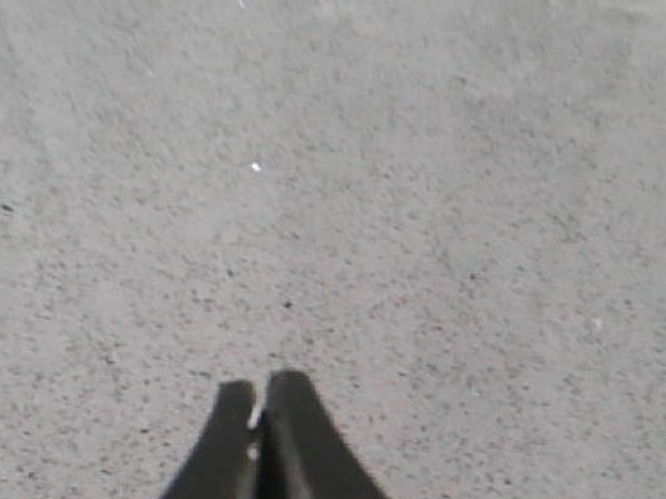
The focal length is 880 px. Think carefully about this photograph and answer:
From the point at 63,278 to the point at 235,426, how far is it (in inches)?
10.00

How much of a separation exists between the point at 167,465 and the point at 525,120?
24.6 centimetres

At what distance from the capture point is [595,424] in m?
0.308

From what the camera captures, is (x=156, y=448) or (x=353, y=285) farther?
(x=353, y=285)

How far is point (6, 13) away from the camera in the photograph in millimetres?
470

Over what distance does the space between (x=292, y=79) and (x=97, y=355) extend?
19.3cm

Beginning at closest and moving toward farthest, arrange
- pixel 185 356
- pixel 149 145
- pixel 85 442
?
pixel 85 442, pixel 185 356, pixel 149 145

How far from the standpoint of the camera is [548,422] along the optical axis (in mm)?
306

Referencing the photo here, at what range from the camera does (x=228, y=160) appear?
0.393m

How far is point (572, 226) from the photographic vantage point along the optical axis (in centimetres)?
37.8

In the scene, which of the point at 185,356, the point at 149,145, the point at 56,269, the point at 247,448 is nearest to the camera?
the point at 247,448

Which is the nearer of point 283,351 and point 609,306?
point 283,351

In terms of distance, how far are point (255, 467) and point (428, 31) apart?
1.388ft

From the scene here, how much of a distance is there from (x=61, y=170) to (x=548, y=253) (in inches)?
8.24

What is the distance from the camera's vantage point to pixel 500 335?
33.2 cm

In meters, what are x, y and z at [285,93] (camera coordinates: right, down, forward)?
(-0.023, -0.077, 0.433)

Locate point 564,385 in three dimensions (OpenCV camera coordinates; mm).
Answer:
(80, 47, 318)

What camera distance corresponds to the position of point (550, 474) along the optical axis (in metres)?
0.292

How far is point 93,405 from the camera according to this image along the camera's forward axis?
11.61 inches

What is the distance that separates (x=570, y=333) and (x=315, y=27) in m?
0.231

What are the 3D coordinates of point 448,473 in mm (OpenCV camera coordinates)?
(36, 71, 289)

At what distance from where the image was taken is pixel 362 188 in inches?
15.15

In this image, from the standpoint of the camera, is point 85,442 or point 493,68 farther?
point 493,68
